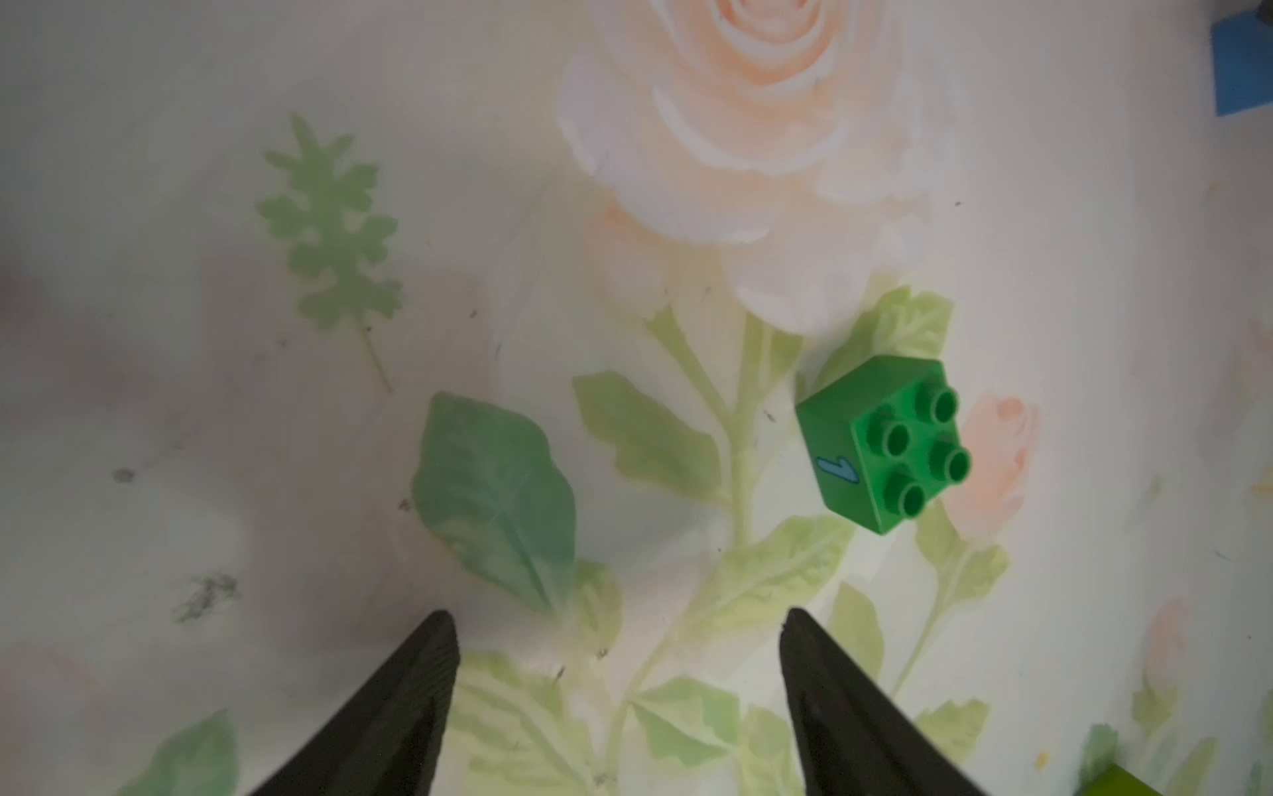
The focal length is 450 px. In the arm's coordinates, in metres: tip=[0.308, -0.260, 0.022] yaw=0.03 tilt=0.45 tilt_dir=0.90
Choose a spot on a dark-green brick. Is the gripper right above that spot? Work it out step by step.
Dark-green brick: pixel (882, 448)
Where the gripper would land: (603, 594)
Error right in the image ≈ 0.062 m
Error up in the image ≈ 0.034 m
Image right, in the arm's axes = (cos(yaw), sin(yaw)) = (cos(0.03), sin(0.03)) = (1.000, 0.030)
Image up, in the arm's axes = (-sin(yaw), cos(yaw)) = (-0.030, 1.000)
Move = error right × image right + error up × image up = 0.062 × (1.000, 0.030) + 0.034 × (-0.030, 1.000) = (0.061, 0.036) m
New position = tip + move = (0.308, -0.260) + (0.061, 0.036) = (0.369, -0.224) m
Length of the move = √(0.061² + 0.036²) = 0.071 m
Lined up (within 0.02 m)? 0.071 ≥ 0.02, so no
